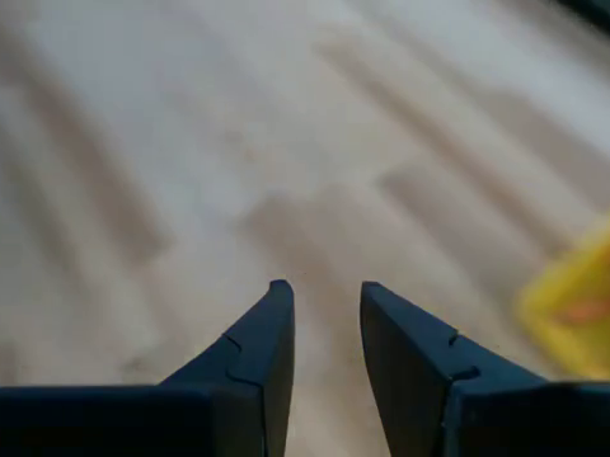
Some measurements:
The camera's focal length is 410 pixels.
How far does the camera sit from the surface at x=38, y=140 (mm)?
336 mm
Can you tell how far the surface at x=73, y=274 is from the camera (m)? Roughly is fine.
0.30 m
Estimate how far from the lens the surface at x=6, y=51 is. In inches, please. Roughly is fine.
14 in
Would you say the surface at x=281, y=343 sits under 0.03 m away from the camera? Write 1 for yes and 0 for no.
0
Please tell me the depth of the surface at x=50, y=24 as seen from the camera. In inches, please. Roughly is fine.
15 in
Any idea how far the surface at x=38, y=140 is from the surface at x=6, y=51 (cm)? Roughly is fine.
11 cm
